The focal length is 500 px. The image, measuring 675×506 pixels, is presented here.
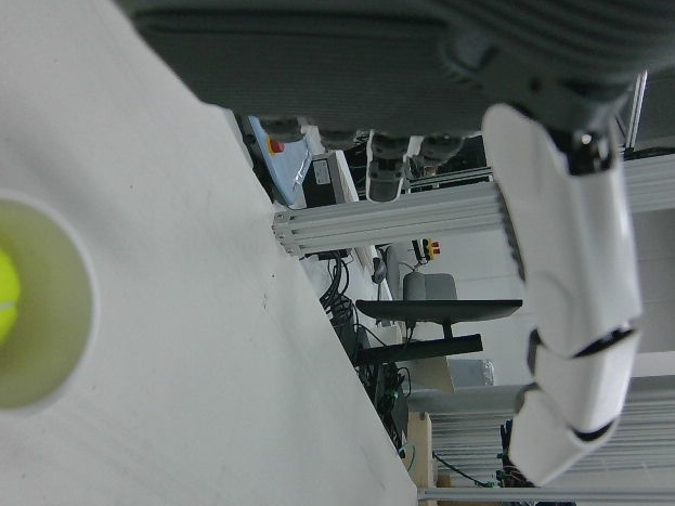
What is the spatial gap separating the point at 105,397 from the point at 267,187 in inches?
21.42

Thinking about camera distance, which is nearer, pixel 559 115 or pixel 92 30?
pixel 559 115

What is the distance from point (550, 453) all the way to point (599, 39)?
96mm

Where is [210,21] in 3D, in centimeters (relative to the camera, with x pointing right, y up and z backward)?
(-2.0, 3.7, -8.0)

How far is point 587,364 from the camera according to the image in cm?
9.3

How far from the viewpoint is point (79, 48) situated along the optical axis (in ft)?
1.263

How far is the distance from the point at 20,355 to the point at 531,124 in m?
0.263

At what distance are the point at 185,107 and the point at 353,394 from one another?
0.677m

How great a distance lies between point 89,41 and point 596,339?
0.431 meters

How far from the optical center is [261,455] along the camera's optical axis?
1.963 ft

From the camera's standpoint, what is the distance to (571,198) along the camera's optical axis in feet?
0.264

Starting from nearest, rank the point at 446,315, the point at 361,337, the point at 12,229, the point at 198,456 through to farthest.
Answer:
the point at 12,229
the point at 198,456
the point at 446,315
the point at 361,337

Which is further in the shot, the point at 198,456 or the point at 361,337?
the point at 361,337

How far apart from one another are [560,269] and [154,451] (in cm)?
41.6

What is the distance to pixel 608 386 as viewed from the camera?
96mm

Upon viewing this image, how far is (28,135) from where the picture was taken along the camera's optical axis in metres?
0.333

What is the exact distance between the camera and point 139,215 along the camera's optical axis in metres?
0.433

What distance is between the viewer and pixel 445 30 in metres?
0.077

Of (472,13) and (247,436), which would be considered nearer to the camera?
(472,13)

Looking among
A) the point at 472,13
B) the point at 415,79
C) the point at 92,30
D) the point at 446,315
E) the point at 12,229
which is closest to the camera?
the point at 472,13

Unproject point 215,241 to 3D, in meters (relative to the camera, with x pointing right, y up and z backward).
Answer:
(-0.134, 0.013, -0.548)

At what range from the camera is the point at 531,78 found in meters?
0.075

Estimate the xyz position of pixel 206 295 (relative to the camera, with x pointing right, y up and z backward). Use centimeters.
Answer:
(-13.6, -4.4, -51.9)
